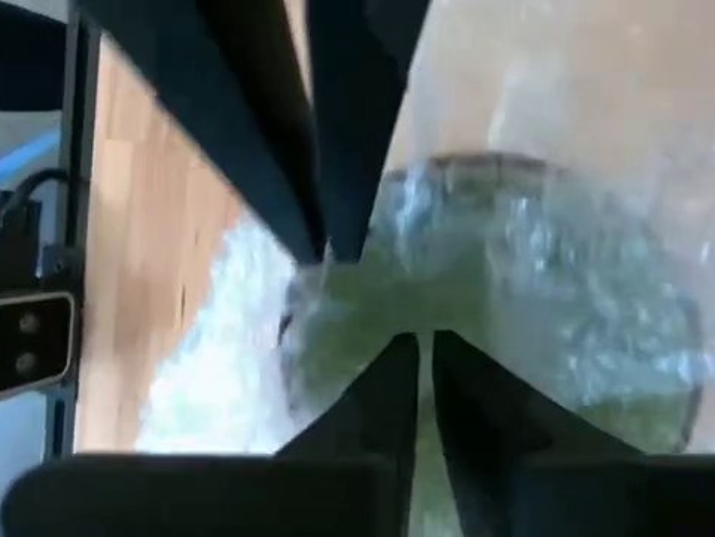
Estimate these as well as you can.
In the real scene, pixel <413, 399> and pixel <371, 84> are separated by 4.7 cm, point to point.
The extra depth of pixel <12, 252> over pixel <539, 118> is 3.8 cm.
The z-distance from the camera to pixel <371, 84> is 4.7 cm.
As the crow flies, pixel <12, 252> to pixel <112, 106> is 8.0 cm.
